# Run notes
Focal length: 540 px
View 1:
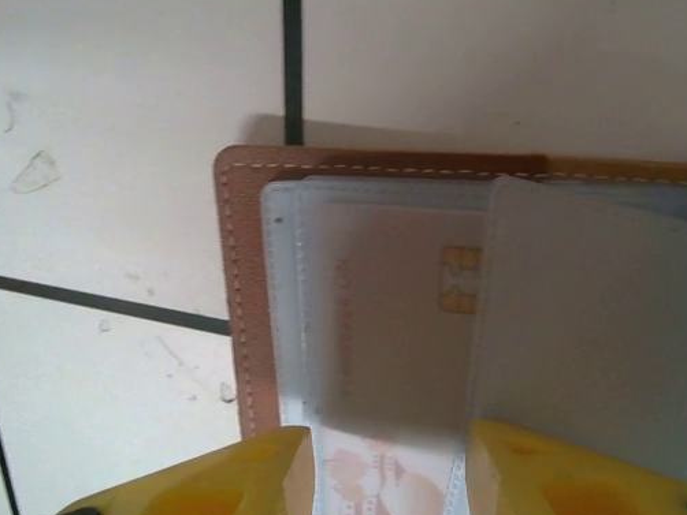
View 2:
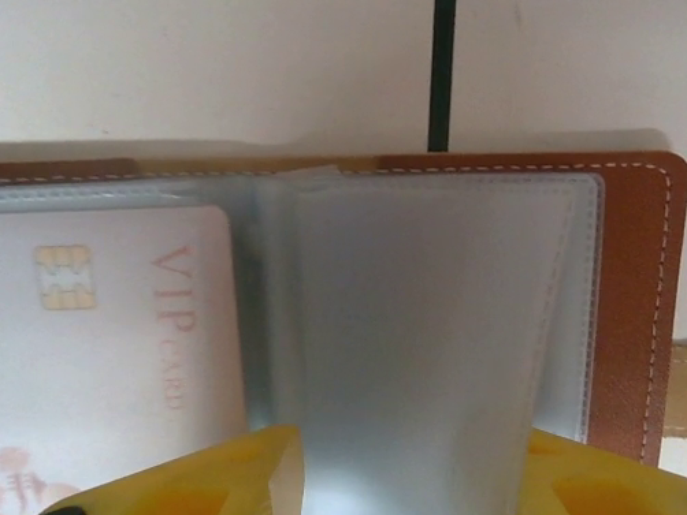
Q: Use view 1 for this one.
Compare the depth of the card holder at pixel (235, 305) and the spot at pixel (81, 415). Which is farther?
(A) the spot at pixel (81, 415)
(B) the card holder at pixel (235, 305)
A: (A) the spot at pixel (81, 415)
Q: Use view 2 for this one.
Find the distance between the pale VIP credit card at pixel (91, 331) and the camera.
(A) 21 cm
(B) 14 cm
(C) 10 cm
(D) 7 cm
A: (C) 10 cm
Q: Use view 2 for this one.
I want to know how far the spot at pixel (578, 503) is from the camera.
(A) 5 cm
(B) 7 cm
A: (B) 7 cm
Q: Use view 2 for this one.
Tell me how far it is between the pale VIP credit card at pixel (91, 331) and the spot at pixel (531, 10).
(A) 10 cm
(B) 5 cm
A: (A) 10 cm
